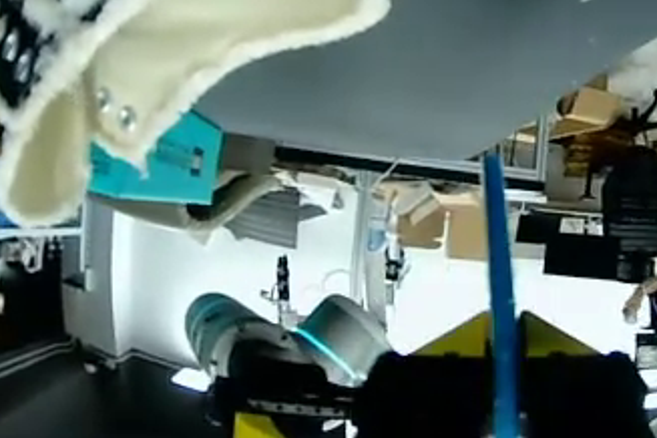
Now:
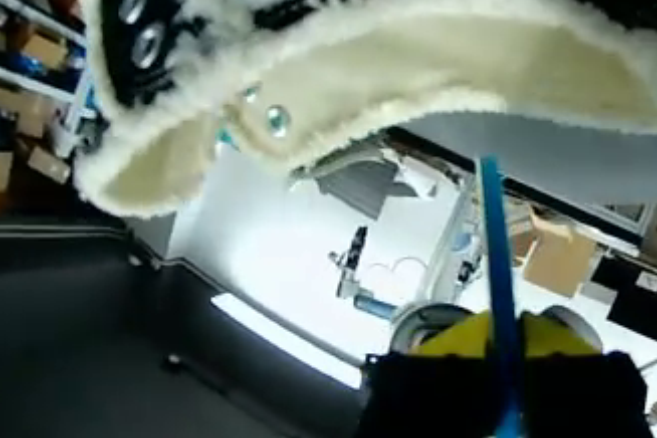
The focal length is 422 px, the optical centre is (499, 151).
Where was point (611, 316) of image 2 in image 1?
[547, 269]
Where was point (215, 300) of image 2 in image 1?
[176, 379]
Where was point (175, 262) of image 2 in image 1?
[128, 355]
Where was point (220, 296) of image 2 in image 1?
[178, 373]
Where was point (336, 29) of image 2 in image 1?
[125, 6]
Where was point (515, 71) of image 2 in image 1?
[276, 16]
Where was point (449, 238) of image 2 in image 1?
[361, 239]
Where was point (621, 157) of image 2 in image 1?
[454, 91]
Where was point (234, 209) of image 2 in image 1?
[162, 282]
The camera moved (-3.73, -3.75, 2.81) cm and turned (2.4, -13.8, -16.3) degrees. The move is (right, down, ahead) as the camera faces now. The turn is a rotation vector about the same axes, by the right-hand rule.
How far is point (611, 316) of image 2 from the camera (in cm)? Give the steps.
Same point in image 1: (547, 269)
Lens distortion: too large to triangulate
Estimated depth ≈ 288.8 cm
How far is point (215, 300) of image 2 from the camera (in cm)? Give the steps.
Same point in image 1: (176, 379)
Lens distortion: too large to triangulate
Estimated depth ≈ 341.0 cm
